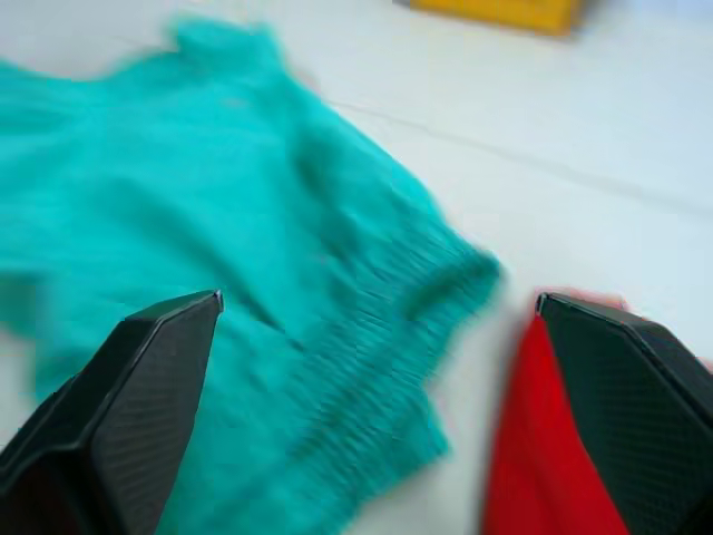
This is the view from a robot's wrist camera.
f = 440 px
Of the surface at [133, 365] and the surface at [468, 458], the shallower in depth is the surface at [133, 365].
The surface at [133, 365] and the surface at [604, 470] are 0.079 meters apart.
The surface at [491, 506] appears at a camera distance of 0.140 meters.
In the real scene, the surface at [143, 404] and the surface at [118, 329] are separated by 0.015 meters, point to point.
